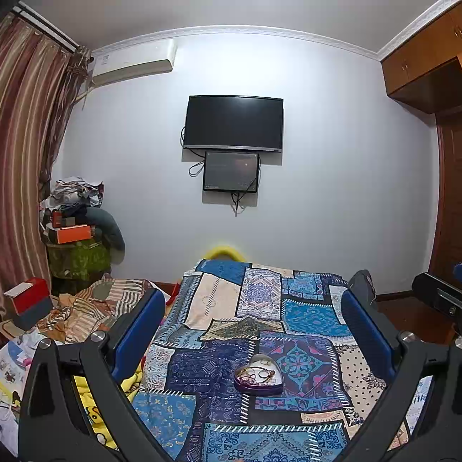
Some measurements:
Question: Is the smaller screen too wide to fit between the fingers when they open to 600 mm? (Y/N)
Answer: N

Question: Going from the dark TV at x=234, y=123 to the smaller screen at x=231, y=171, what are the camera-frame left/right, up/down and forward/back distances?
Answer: 14 mm left, then 369 mm down, then 50 mm forward

